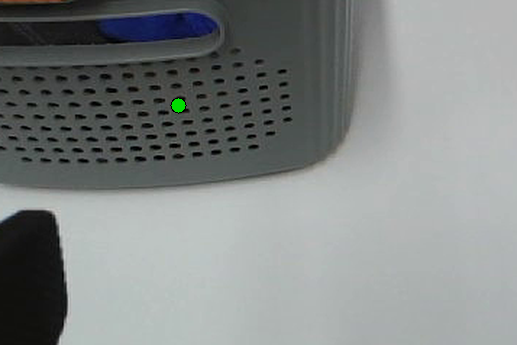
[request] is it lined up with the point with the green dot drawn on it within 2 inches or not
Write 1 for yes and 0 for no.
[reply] 0
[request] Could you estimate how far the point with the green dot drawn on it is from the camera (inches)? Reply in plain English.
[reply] The z-distance from the camera to the point with the green dot drawn on it is 14.0 inches.
